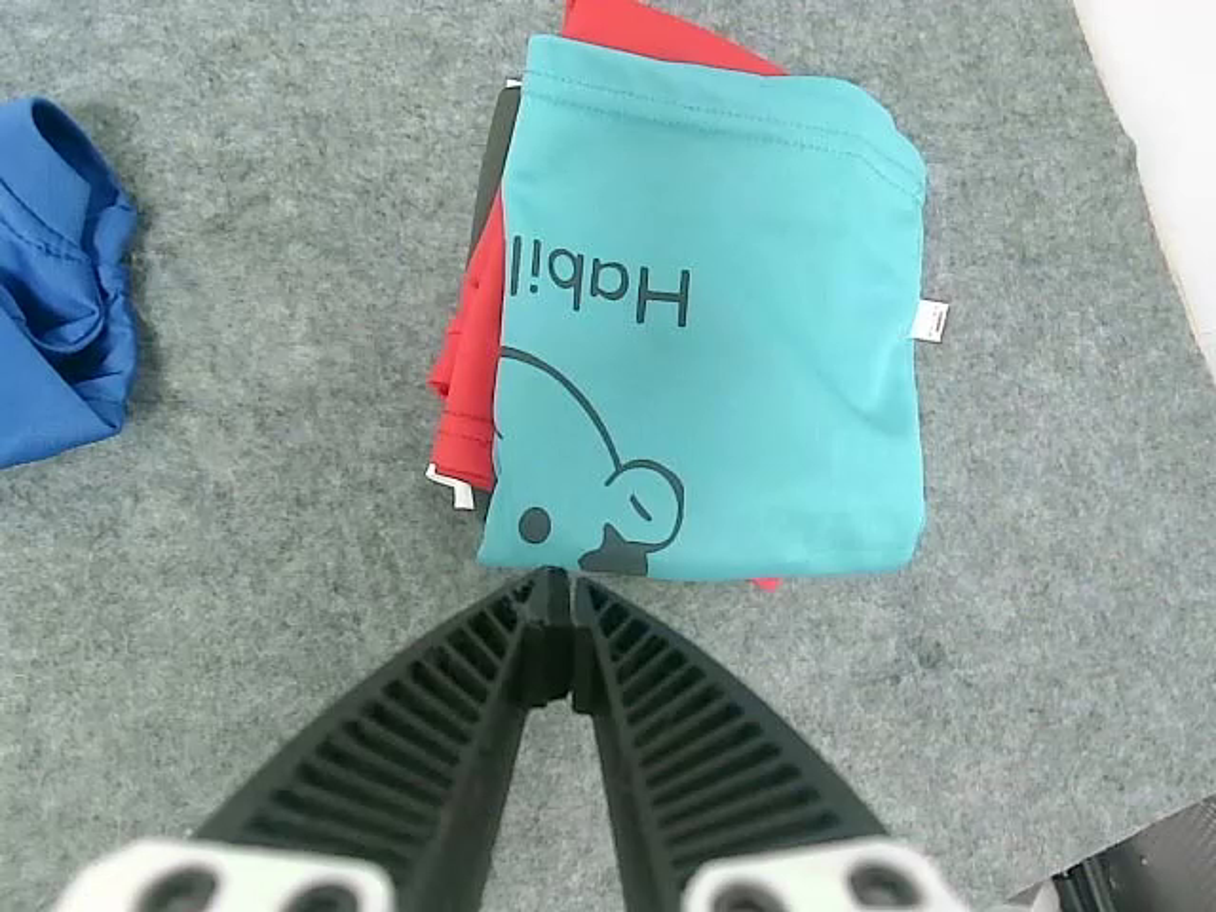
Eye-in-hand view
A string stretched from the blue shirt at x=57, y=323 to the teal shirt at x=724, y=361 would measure 8.2 inches.
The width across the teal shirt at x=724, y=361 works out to 5.4 inches.
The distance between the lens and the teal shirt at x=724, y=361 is 10.9 inches.
